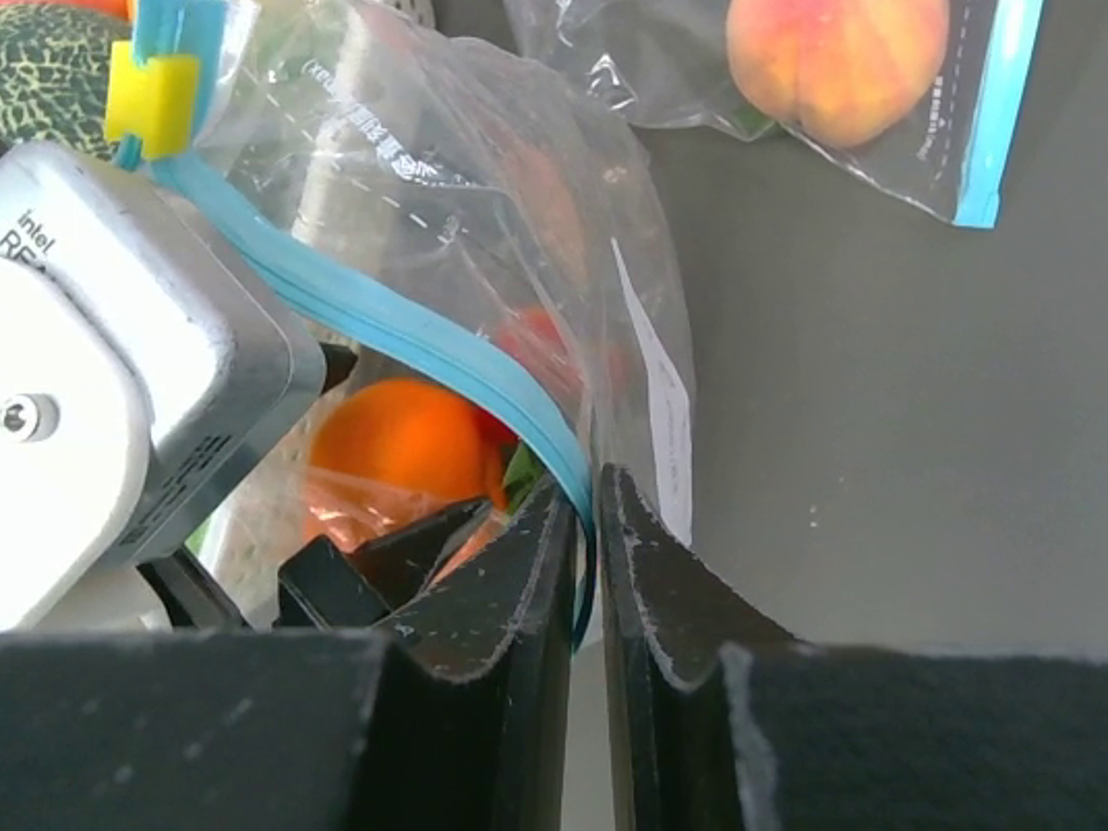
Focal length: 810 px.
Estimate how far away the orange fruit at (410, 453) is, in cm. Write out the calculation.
Actual size ≈ 5.7 cm
Edges: (310, 481), (482, 434)
Apparent size = sqrt((482 - 310)^2 + (481 - 434)^2) = 178 px
Distance from the camera = focal length * actual size / apparent size = 810 * 5.7 / 178 = 25.9 cm
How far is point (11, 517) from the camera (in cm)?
9.1
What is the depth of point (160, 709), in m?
0.032
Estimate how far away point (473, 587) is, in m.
0.093
